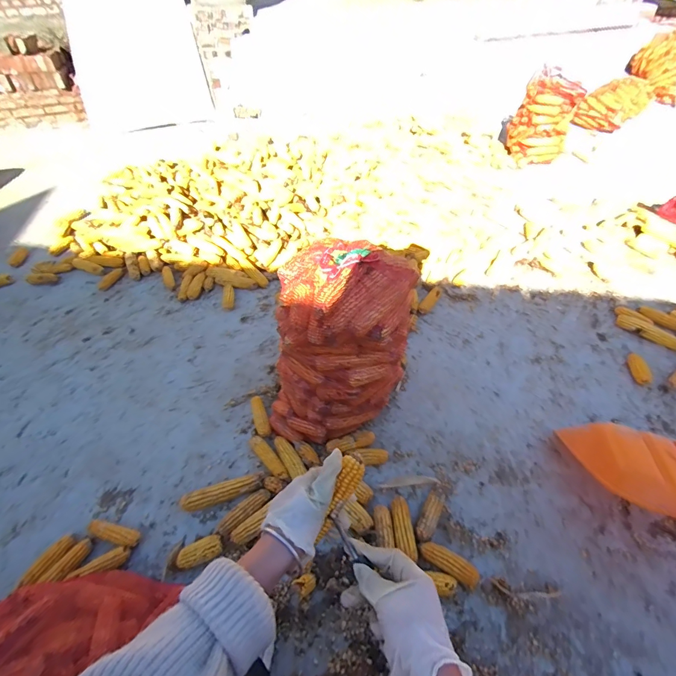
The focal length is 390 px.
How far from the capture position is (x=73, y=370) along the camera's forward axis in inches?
54.05

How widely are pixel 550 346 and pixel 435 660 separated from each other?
1.321m

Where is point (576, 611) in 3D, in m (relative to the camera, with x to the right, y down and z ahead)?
(0.517, 0.593, 0.840)

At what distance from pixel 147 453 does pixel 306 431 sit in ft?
1.570

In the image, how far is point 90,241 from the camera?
1.893 m

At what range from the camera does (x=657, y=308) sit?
155.9 cm

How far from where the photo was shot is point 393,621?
34.5 cm

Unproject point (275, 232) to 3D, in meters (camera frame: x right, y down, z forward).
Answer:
(-0.300, -0.503, 1.842)

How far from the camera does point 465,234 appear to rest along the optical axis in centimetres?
196.3

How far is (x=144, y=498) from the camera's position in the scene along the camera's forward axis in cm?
102.6

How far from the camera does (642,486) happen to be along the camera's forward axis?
32.01 inches

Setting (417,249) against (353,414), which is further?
(417,249)

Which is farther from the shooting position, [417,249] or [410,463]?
[417,249]

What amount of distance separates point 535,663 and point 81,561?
1.003 m

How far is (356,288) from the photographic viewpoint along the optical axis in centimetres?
84.1

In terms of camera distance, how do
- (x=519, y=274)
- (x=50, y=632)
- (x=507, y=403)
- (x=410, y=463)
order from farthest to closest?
1. (x=519, y=274)
2. (x=507, y=403)
3. (x=410, y=463)
4. (x=50, y=632)

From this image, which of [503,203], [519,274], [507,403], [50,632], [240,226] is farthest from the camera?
[503,203]

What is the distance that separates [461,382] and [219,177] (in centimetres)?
198.3

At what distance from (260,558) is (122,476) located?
0.865 m

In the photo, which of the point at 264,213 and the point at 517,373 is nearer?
the point at 517,373

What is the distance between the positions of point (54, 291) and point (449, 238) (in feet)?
6.000

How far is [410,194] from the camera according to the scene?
2152mm

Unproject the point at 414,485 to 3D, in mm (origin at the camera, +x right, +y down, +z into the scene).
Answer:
(203, 395, 1032)
